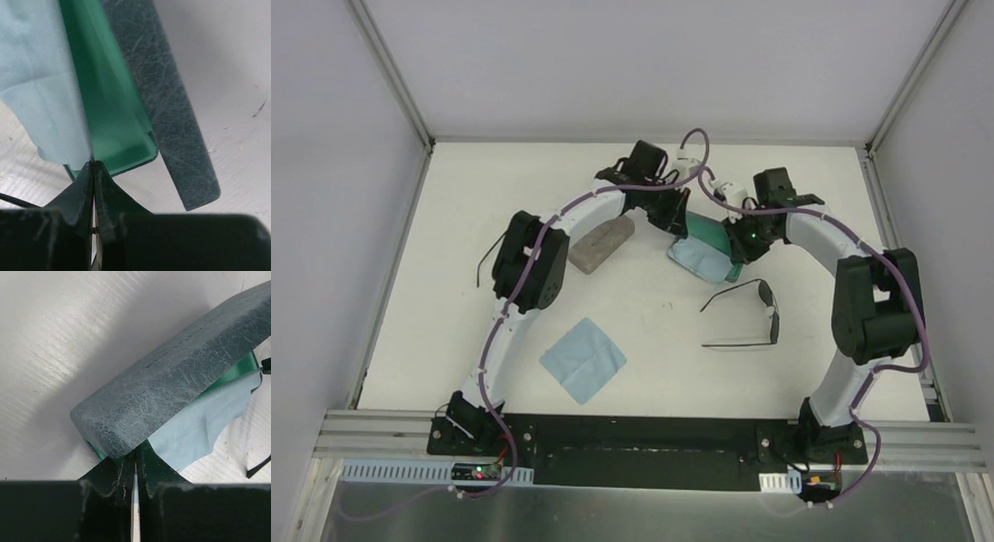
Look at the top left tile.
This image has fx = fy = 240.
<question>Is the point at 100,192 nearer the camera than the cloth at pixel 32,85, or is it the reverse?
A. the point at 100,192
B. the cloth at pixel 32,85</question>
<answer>A</answer>
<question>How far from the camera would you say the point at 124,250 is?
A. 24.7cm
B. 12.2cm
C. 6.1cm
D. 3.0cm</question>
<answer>D</answer>
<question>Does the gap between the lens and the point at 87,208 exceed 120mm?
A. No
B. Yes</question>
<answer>A</answer>
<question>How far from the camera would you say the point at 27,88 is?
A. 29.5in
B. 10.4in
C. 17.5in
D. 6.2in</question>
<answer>D</answer>
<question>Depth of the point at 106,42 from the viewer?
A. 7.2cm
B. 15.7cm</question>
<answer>B</answer>
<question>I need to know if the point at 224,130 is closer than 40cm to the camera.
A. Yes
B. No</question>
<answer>A</answer>
